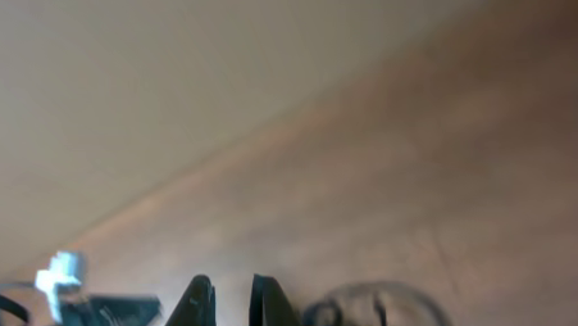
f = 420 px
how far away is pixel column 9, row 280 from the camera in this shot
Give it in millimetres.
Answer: 924 millimetres
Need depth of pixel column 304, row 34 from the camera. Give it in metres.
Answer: 0.629 metres
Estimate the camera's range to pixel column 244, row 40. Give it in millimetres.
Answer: 611 millimetres
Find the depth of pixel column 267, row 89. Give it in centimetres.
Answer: 69.7 centimetres
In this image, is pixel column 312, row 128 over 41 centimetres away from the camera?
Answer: yes
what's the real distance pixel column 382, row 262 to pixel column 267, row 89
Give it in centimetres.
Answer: 32.8 centimetres
